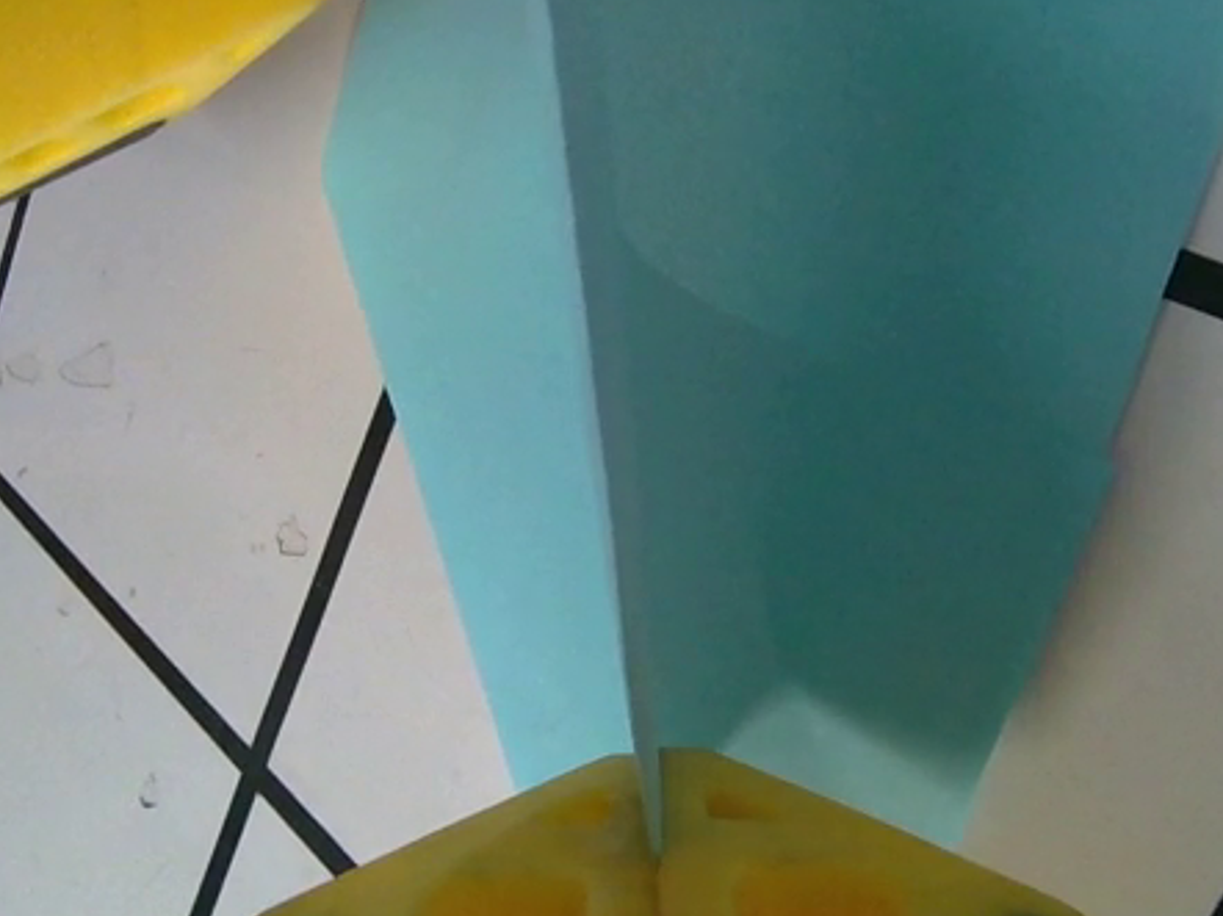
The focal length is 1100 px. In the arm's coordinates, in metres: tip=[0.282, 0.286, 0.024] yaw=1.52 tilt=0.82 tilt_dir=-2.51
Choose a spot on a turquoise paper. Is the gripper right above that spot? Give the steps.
Turquoise paper: pixel (801, 73)
Where the gripper would land: (726, 788)
Error right in the picture ≈ 0.014 m
Error up in the picture ≈ 0.066 m
Picture right, in the arm's axes = (cos(yaw), sin(yaw)) = (cos(1.52), sin(1.52)) = (0.051, 0.999)
Picture up, in the arm's axes = (-sin(yaw), cos(yaw)) = (-0.999, 0.051)
Move = error right * picture right + error up * picture up = 0.014 * (0.051, 0.999) + 0.066 * (-0.999, 0.051) = (-0.065, 0.017) m
Goal = tip + move = (0.282, 0.286) + (-0.065, 0.017) = (0.217, 0.303) m
Distance to move = sqrt((-0.065)^2 + 0.017^2) = 0.067 m
Lined up (within 0.02 m)? 0.067 >= 0.02, so no
